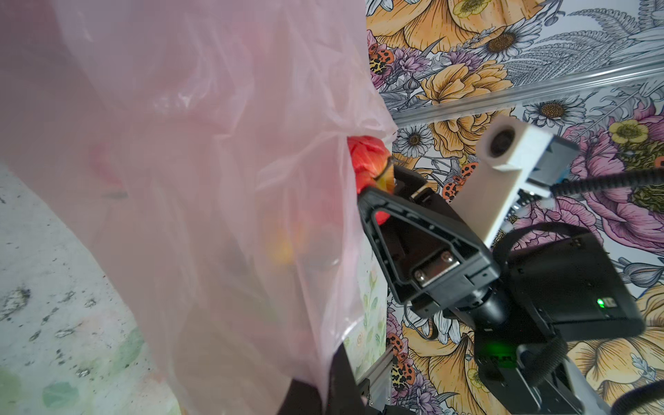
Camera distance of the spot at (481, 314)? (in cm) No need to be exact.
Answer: Maybe 20 cm.
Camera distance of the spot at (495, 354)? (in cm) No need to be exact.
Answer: Maybe 21 cm.
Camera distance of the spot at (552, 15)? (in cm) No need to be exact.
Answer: Maybe 47 cm.
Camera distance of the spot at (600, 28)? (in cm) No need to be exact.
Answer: Maybe 49 cm.
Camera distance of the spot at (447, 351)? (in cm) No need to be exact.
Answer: Maybe 69 cm.
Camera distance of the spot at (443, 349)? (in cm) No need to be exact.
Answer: Maybe 69 cm.
